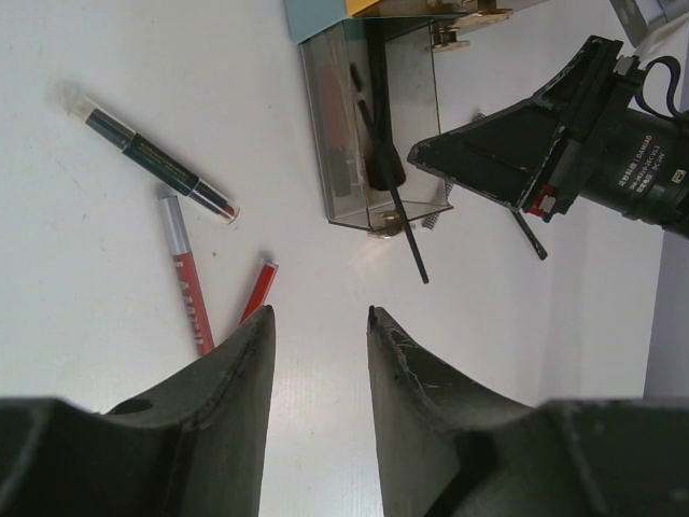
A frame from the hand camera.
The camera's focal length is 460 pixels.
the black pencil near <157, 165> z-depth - 294 millimetres
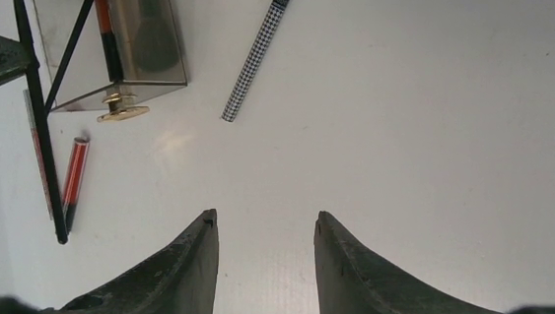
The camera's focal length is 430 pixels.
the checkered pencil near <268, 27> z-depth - 280 millimetres
